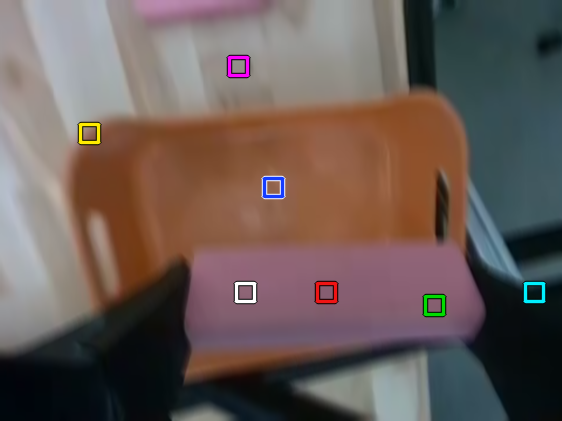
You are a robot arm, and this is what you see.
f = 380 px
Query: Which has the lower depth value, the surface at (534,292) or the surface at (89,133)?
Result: the surface at (534,292)
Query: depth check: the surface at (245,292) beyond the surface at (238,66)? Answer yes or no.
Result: no
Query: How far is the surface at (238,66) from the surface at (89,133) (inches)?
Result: about 4.4 in
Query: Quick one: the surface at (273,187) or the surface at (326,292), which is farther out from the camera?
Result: the surface at (273,187)
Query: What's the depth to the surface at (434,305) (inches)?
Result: about 3.6 in
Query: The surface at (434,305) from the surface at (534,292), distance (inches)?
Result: about 0.9 in
